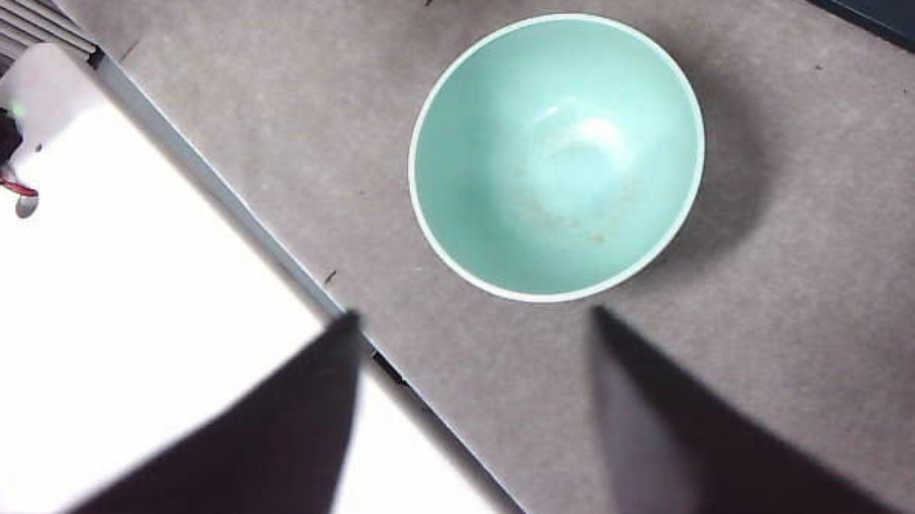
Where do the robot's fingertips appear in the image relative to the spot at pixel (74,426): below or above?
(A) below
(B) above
(B) above
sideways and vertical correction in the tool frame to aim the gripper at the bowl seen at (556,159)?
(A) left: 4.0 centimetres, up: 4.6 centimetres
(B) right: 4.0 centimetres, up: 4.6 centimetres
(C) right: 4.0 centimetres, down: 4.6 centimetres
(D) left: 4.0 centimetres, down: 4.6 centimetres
(C) right: 4.0 centimetres, down: 4.6 centimetres
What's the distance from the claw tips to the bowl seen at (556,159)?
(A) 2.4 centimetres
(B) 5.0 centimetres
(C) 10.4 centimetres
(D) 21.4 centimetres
(D) 21.4 centimetres
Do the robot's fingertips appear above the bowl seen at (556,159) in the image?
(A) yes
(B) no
(B) no
